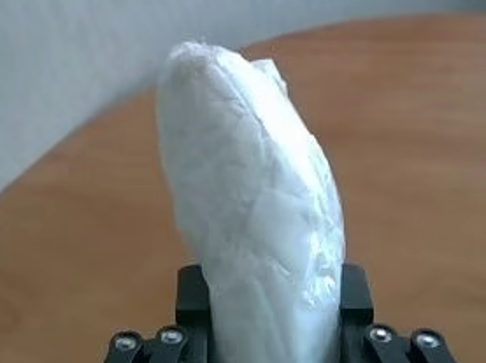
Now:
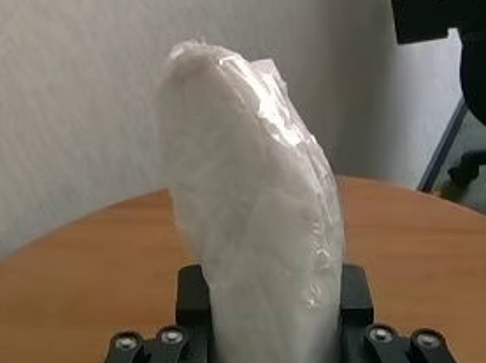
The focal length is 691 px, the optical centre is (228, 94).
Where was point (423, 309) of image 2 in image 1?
out of view
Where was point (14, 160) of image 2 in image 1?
out of view
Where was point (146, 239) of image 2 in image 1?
[315, 66]
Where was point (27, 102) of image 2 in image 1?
out of view
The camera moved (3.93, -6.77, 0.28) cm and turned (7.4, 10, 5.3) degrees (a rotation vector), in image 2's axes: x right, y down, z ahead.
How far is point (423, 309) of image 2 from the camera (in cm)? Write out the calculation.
Match in image 1: out of view, so can't triangulate
Depth ≈ 41.7 cm
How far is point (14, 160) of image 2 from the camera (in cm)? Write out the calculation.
Match in image 1: out of view, so can't triangulate
Depth ≈ 63.0 cm
